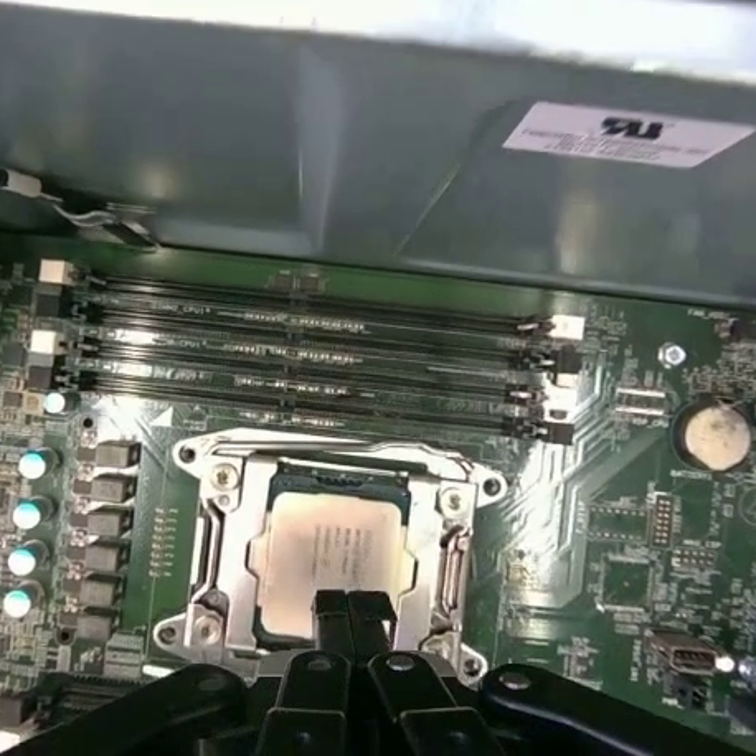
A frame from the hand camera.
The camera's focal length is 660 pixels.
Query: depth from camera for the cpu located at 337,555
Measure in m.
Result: about 0.196 metres
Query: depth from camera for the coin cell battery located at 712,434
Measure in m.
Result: about 0.200 metres
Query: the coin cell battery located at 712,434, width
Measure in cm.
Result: about 2.4 centimetres
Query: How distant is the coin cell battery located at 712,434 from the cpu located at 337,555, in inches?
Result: about 4.8 inches
